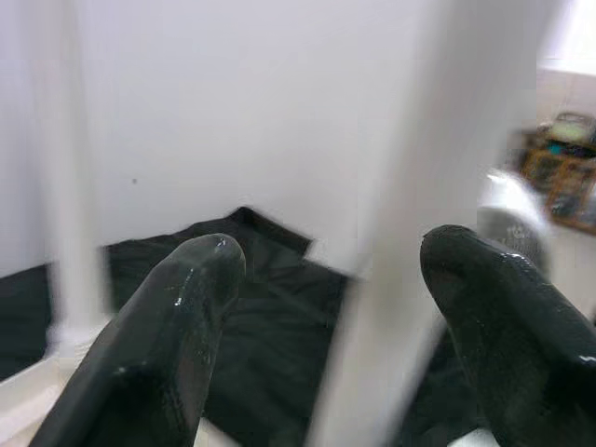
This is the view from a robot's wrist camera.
Estimate, in the real 3D scene, the distance from the spot at 305,204 to the spot at 457,349. (Unit: metres) Answer: 0.748 meters
What distance is the spot at 460,233 from the camera at in metres? Answer: 0.091 meters
is the spot at 305,204 more distant from the lens than the spot at 224,301
Yes or no? Answer: yes
How far away does the spot at 517,350 sit from the point where this was shot in metres? Answer: 0.061 meters
Depth of the spot at 457,349 from the viewer in metres? Answer: 0.079 meters
Estimate the distance from the camera to the spot at 476,263. (Unit: metres) Answer: 0.077 meters
In this picture, how far from the camera is the spot at 438,268 in metres? Answer: 0.090 meters
